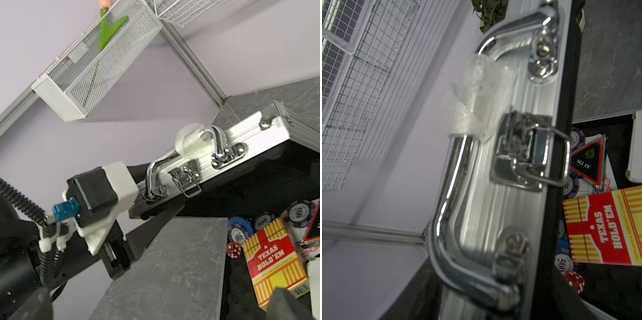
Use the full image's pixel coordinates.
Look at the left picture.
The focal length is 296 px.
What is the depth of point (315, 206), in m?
0.359
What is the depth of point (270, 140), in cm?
23.6
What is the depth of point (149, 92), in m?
0.798
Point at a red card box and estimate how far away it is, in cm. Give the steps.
Pixel: (273, 261)
Endpoints: (249, 272), (297, 253)
Apparent span = √((297 - 249)² + (272 - 253)²) = 52 px
Physical span ≈ 5.9 cm
Distance from the camera = focal length × physical span / apparent span = 296 × 5.9 / 52 = 33.6 cm
